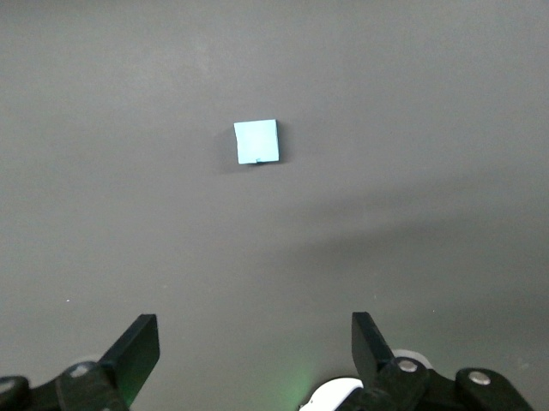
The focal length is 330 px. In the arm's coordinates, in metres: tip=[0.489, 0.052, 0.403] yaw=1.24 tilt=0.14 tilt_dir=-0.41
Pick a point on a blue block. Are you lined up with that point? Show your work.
Blue block: at (256, 141)
Where the gripper would land: (273, 190)
Offset right in the picture ≈ -0.020 m
Offset up in the picture ≈ 0.084 m
Picture right, in the arm's axes = (cos(yaw), sin(yaw)) = (cos(1.24), sin(1.24)) = (0.325, 0.946)
Picture up, in the arm's axes = (-sin(yaw), cos(yaw)) = (-0.946, 0.325)
Move = offset right × picture right + offset up × picture up = -0.020 × (0.325, 0.946) + 0.084 × (-0.946, 0.325) = (-0.086, 0.008) m
New position = tip + move = (0.489, 0.052) + (-0.086, 0.008) = (0.403, 0.060) m
Distance to move = √((-0.086)² + 0.008²) = 0.086 m
Lined up (within 0.02 m)? 0.086 ≥ 0.02, so no
